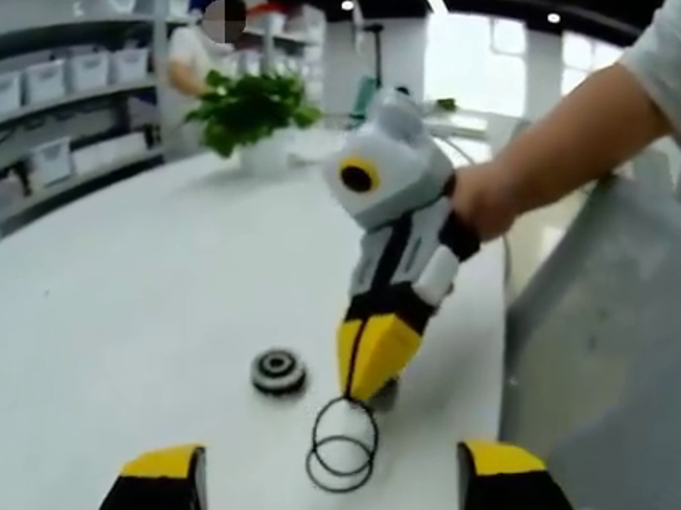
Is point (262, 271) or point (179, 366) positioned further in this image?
point (262, 271)

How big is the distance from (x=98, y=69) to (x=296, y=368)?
2366 millimetres

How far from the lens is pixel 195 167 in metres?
1.12

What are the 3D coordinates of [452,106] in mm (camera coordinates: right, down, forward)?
(1480, -1996, 4074)

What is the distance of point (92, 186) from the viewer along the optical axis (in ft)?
6.86

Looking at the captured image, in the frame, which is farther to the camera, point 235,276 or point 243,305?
point 235,276

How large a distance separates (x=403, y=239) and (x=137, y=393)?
0.25 meters

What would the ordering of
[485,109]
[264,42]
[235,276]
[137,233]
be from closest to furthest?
1. [235,276]
2. [137,233]
3. [264,42]
4. [485,109]

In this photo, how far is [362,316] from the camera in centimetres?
20.9

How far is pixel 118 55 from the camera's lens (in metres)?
1.60

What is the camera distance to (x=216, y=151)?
827 mm

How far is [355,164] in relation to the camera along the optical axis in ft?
0.71

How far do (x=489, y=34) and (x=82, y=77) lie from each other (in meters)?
4.98

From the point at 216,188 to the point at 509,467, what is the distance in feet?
2.80

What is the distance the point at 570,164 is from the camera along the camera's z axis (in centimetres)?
24.0

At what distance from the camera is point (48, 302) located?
1.158 feet

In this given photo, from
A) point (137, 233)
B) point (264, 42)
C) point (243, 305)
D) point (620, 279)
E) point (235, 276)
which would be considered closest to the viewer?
point (620, 279)

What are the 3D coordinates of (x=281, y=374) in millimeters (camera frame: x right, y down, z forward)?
(-44, 89, 241)

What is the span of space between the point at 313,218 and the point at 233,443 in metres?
0.43

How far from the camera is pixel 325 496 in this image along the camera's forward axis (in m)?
0.17

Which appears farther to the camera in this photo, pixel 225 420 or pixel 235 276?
pixel 235 276

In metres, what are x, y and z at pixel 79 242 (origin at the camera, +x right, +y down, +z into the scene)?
(-0.527, -0.039, 0.546)

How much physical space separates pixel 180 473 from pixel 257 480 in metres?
0.13
